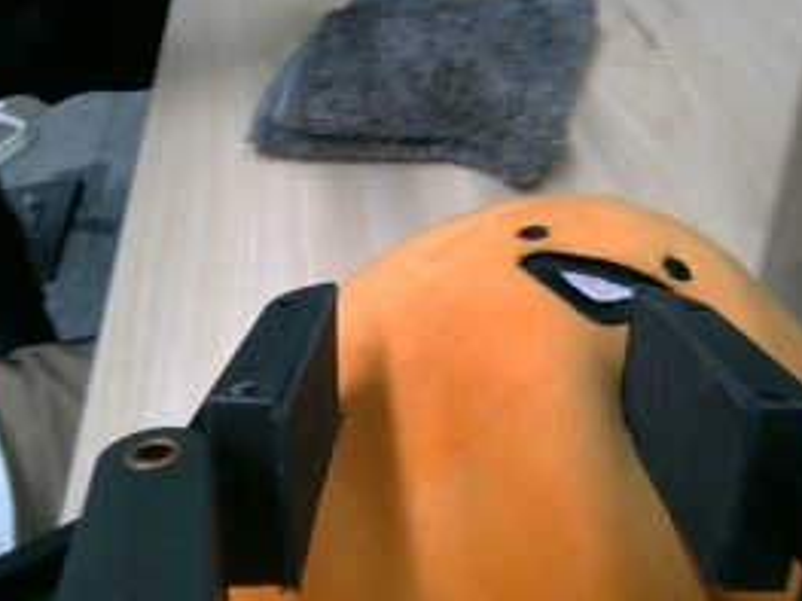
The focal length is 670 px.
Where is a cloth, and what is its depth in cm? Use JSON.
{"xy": [428, 77], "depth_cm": 27.4}
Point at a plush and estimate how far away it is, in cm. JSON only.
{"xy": [495, 544], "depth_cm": 9.2}
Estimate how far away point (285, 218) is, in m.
0.281
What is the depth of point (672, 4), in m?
0.360
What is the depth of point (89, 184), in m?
1.422
